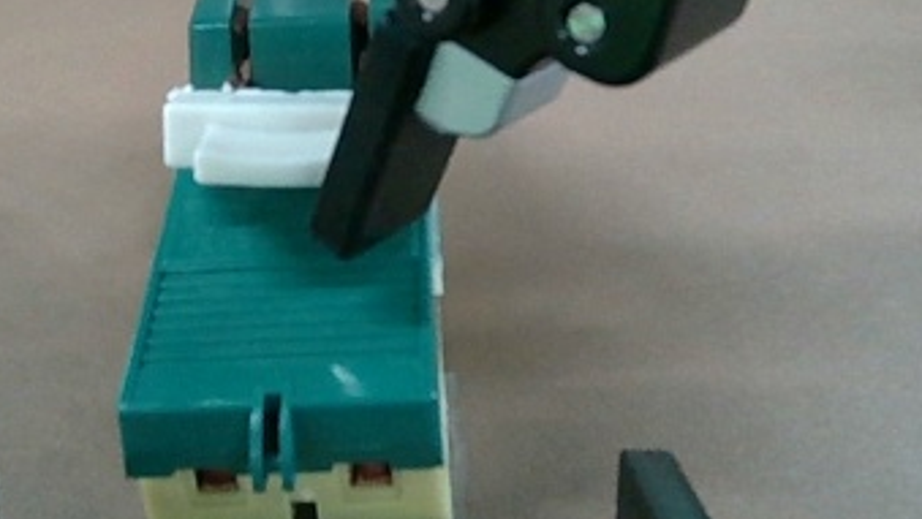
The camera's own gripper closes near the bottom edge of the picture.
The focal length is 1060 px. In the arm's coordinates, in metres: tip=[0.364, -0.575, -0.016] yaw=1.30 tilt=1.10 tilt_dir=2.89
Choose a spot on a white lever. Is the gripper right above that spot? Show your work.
White lever: at (257, 134)
Where the gripper would land: (304, 513)
Offset right in the image ≈ -0.004 m
Offset up in the image ≈ 0.028 m
Image right, in the arm's axes = (cos(yaw), sin(yaw)) = (cos(1.30), sin(1.30)) = (0.267, 0.964)
Image up, in the arm's axes = (-sin(yaw), cos(yaw)) = (-0.964, 0.267)
Move = offset right · image right + offset up · image up = -0.004 · (0.267, 0.964) + 0.028 · (-0.964, 0.267) = (-0.028, 0.004) m
Goal = tip + move = (0.364, -0.575) + (-0.028, 0.004) = (0.336, -0.571) m
Length of the move = √((-0.028)² + 0.004²) = 0.028 m
Lined up (within 0.02 m)? 0.028 ≥ 0.02, so no
